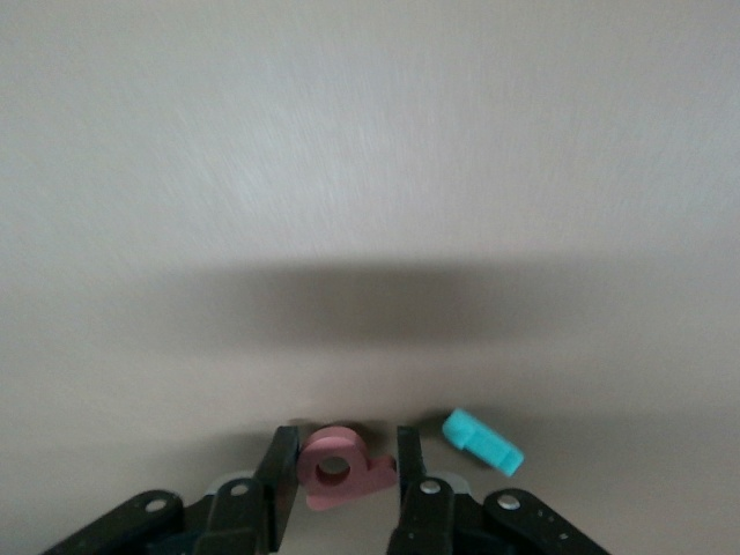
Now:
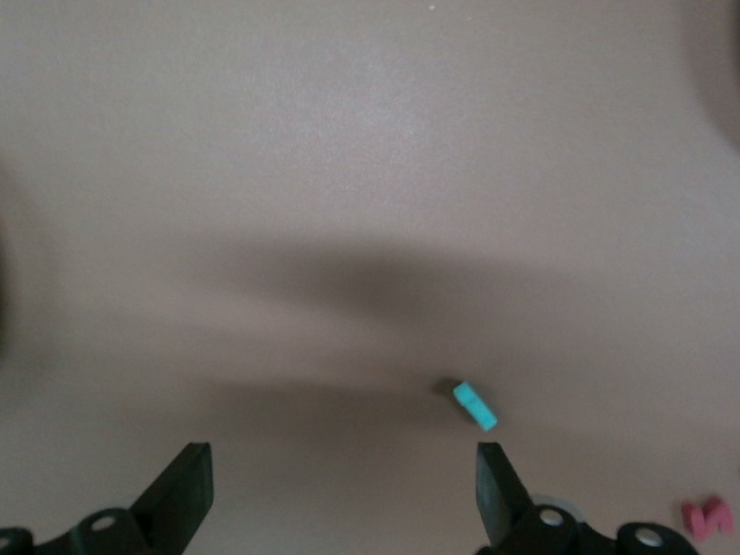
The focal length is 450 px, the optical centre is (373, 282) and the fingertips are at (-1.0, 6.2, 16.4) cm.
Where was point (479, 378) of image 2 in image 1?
[489, 406]
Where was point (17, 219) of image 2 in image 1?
out of view
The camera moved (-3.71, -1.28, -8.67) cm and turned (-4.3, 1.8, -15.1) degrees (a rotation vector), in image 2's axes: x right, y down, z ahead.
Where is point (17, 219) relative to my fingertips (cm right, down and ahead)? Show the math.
Match in image 1: out of view, so can't triangulate
Depth ≈ 23.3 cm
Right of the camera ≈ -18.7 cm
Down from the camera ≈ -3.3 cm
Offset = (right, down, depth) - fingertips = (-18.7, -3.3, 23.3) - (-1.0, 6.2, 16.4) = (-17.7, -9.5, 6.9) cm
Is that point where the fingertips would close? no
